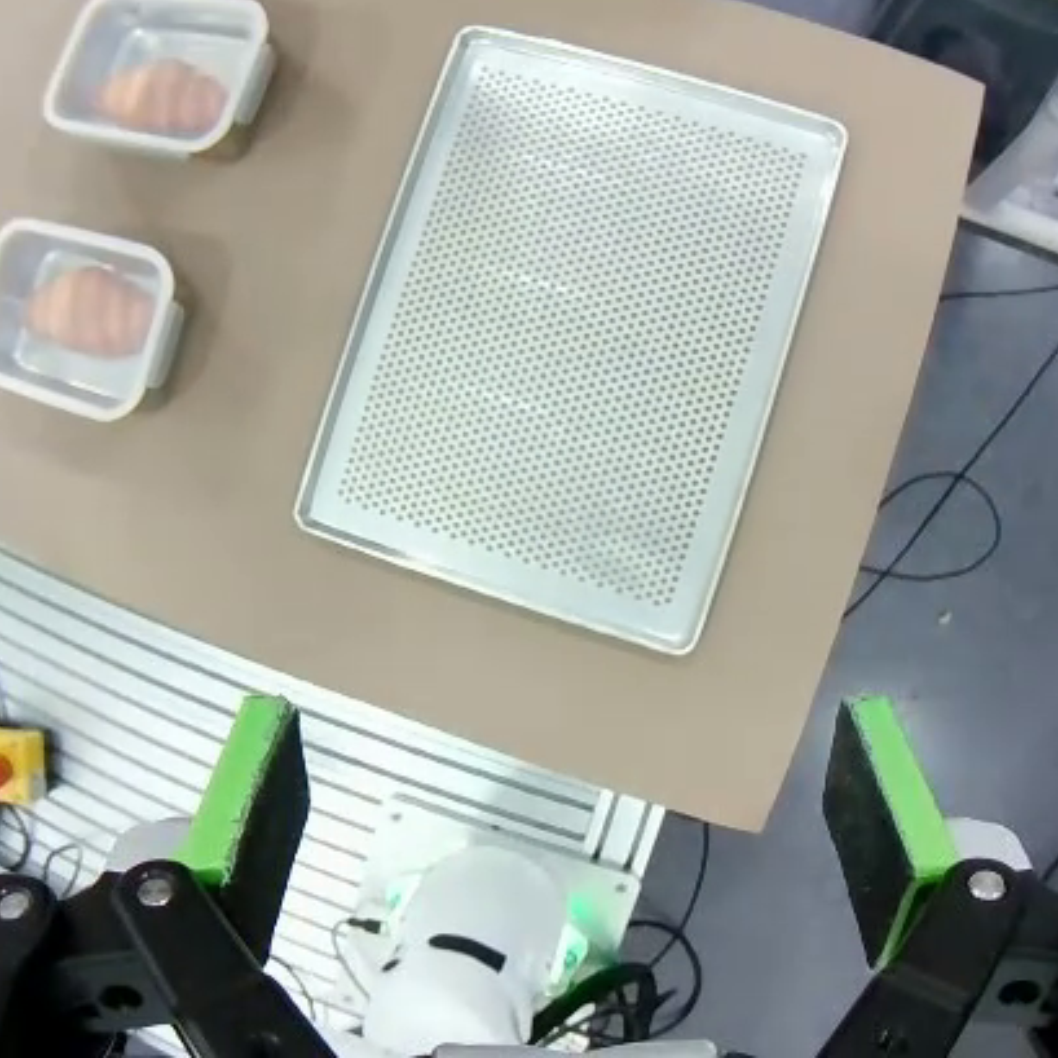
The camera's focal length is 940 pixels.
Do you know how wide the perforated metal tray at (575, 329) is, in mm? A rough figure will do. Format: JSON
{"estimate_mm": 307}

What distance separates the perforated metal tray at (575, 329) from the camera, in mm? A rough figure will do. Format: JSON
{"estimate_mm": 669}

